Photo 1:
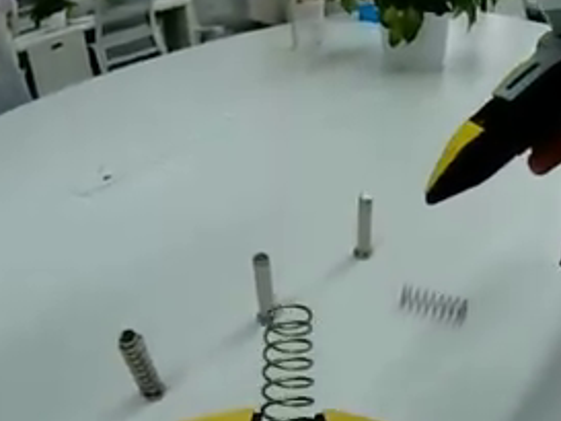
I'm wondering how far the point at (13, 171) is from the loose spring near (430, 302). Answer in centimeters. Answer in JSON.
{"result_cm": 62.2}
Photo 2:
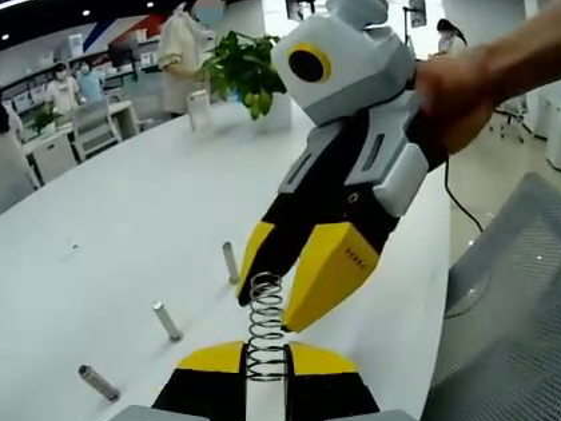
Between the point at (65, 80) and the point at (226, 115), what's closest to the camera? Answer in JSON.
{"result": "point at (226, 115)"}
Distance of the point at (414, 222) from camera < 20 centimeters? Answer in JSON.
{"result": false}
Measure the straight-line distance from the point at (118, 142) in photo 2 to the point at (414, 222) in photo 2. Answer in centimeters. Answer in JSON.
{"result_cm": 312.7}
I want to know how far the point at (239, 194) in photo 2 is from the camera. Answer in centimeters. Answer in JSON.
{"result_cm": 53.7}
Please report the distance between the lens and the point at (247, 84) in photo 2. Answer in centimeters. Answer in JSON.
{"result_cm": 73.9}
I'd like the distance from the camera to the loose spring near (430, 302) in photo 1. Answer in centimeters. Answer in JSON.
{"result_cm": 31.4}
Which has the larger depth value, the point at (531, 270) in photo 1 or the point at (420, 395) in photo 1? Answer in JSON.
{"result": "point at (531, 270) in photo 1"}
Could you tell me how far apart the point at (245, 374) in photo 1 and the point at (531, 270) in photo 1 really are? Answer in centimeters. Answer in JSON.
{"result_cm": 25.4}
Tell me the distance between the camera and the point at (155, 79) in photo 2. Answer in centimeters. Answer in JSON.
{"result_cm": 264.2}
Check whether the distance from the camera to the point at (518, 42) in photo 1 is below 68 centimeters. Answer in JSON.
{"result": false}
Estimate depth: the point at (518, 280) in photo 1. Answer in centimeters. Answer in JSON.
{"result_cm": 32.2}
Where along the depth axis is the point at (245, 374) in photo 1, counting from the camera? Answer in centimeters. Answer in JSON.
{"result_cm": 27.5}
